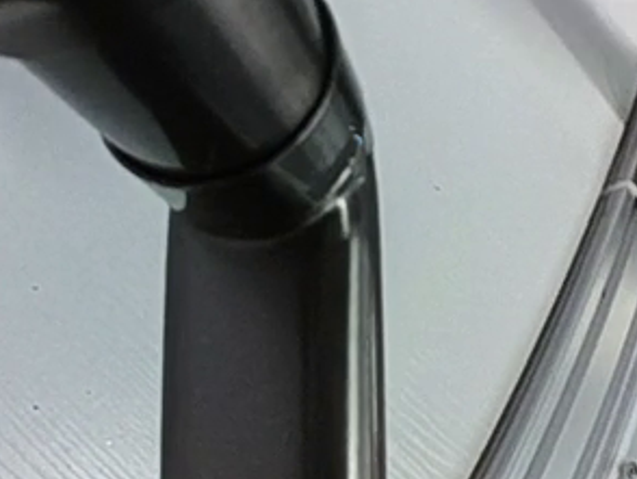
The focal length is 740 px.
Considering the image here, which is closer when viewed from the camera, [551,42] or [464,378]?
[464,378]

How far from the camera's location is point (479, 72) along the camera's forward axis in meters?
0.418

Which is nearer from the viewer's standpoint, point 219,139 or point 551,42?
point 219,139

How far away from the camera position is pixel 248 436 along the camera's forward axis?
0.078 m

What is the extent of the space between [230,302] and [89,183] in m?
0.202

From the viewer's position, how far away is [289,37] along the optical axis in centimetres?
6.4

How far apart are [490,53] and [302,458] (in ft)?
1.287

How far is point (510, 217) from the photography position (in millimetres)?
391

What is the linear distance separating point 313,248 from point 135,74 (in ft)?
0.111

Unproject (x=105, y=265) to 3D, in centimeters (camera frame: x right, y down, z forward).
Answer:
(-7.7, 1.0, 26.1)

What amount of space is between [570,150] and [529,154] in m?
0.043

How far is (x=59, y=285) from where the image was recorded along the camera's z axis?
0.819 ft

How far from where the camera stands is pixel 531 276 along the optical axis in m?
0.385

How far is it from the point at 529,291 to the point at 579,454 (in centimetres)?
9.0

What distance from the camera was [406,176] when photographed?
0.358m

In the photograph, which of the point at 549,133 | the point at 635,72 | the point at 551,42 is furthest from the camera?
the point at 635,72

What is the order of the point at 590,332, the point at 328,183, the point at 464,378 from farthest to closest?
the point at 590,332, the point at 464,378, the point at 328,183

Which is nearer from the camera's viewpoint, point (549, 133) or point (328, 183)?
point (328, 183)

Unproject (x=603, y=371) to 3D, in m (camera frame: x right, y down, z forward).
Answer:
(0.155, 0.074, 0.381)

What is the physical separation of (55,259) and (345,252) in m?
0.193

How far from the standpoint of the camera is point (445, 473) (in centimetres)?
31.5

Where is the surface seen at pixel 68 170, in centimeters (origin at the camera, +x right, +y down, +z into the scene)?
(-9.3, -2.5, 26.4)

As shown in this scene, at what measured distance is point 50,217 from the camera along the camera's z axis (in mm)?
255
